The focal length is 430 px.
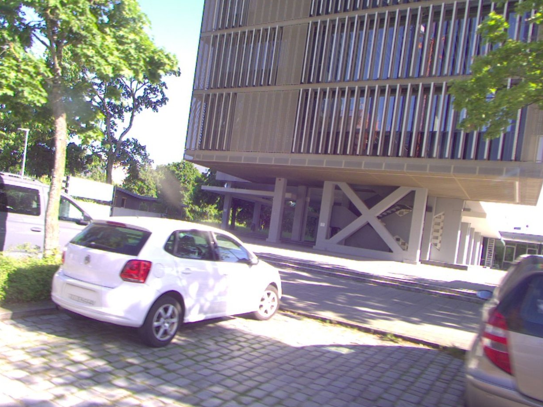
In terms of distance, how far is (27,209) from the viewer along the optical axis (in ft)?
25.8

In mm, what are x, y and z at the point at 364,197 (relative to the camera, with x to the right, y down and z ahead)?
(6732, -371, 31743)

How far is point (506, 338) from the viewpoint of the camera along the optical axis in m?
3.26

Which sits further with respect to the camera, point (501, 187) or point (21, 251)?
point (501, 187)

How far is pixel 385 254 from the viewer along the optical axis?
2644 centimetres

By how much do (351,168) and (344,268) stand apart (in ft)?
28.1

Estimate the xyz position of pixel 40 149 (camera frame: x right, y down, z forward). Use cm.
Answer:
(-1783, -403, 3351)

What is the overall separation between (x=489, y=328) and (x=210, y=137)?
2543 cm

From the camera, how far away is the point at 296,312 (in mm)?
7924

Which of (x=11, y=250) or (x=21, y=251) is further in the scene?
(x=21, y=251)

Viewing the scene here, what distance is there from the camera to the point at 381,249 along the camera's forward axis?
89.2 feet

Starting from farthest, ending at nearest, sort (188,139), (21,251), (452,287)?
1. (188,139)
2. (452,287)
3. (21,251)

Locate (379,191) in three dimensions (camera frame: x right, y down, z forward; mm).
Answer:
(6784, -688, 27652)

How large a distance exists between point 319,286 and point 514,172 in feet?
41.0

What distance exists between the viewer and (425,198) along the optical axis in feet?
84.6

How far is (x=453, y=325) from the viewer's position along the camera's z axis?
27.5ft

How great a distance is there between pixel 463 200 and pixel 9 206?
2648cm

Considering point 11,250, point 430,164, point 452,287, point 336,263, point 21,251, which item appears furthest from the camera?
point 430,164

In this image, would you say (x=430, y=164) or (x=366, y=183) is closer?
(x=430, y=164)

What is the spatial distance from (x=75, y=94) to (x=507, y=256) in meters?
48.8

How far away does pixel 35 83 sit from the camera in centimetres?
690

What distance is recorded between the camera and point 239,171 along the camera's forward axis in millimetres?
30144

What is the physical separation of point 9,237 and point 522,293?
7.70 m
